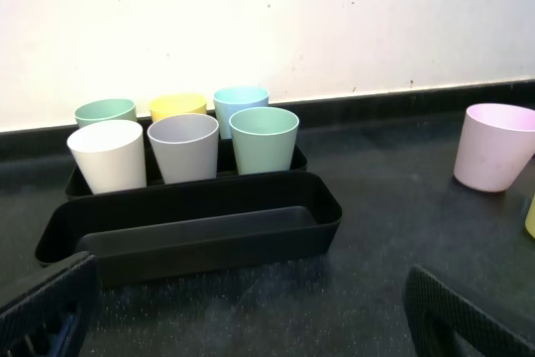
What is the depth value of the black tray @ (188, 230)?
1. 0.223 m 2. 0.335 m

2. 0.335 m

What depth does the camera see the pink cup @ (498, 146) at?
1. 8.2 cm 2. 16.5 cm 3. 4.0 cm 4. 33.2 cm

4. 33.2 cm

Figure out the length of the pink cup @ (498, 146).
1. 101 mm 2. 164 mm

1. 101 mm

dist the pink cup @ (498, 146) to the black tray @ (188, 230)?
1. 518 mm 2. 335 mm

2. 335 mm

